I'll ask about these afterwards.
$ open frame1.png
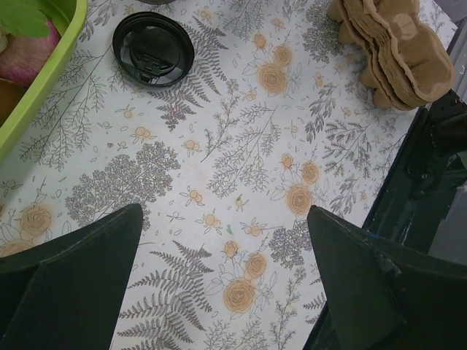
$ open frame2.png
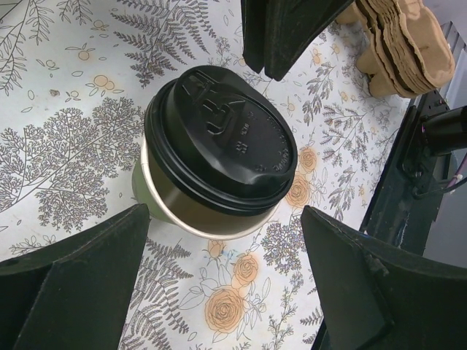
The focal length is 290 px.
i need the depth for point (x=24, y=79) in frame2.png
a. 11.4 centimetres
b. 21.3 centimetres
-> b.
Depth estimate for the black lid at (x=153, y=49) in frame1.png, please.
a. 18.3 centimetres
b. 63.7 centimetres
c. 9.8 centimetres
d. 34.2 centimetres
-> d.
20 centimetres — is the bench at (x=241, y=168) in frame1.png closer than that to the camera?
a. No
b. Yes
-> a.
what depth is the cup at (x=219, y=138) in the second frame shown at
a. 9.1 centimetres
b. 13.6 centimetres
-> b.
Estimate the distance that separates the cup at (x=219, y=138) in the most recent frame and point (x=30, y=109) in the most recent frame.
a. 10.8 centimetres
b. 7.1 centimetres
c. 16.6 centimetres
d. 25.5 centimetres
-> c.
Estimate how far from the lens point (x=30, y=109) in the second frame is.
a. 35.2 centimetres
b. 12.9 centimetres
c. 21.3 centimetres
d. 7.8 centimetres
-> c.
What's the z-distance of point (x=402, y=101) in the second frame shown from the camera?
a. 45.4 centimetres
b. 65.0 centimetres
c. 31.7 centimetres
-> a.
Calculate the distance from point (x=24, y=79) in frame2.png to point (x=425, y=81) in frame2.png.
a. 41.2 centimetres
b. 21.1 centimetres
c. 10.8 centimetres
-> a.
